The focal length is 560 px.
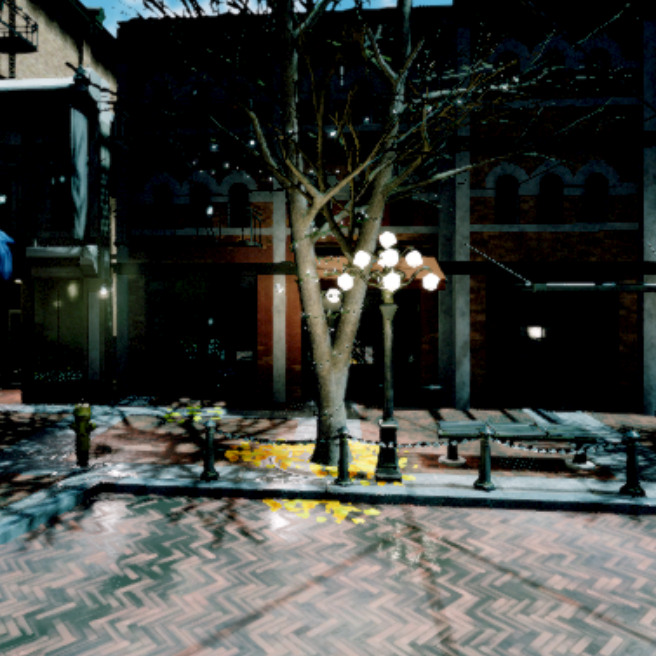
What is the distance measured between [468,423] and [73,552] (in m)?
6.33

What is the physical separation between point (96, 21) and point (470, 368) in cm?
2046

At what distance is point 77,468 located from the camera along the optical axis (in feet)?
28.6

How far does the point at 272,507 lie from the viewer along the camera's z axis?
310 inches

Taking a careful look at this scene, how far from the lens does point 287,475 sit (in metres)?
8.72

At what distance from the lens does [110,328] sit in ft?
43.1

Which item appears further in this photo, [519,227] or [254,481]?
[519,227]

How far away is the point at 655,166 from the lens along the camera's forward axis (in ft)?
41.7

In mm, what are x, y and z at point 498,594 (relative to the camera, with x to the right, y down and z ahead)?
(1661, 2627, 6042)

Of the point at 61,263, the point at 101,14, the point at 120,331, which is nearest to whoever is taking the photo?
the point at 61,263

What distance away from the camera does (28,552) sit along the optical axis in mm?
6406

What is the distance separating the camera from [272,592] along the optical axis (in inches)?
231

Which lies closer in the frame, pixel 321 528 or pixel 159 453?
pixel 321 528

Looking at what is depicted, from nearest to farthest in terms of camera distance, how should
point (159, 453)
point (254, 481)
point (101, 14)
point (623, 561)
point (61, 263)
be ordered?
point (623, 561) < point (254, 481) < point (159, 453) < point (61, 263) < point (101, 14)

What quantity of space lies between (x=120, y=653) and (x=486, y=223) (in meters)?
11.2

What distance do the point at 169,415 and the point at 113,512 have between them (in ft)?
15.3

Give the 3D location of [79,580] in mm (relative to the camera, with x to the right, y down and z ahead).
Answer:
(-2640, 2623, 5896)

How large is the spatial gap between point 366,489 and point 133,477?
3.47 m

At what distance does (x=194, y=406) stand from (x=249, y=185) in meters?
5.54

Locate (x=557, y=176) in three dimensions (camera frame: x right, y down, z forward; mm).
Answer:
(5218, -3546, 13095)

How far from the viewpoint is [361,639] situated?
521cm

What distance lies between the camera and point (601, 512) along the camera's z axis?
8.13 metres

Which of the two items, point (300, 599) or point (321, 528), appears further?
point (321, 528)
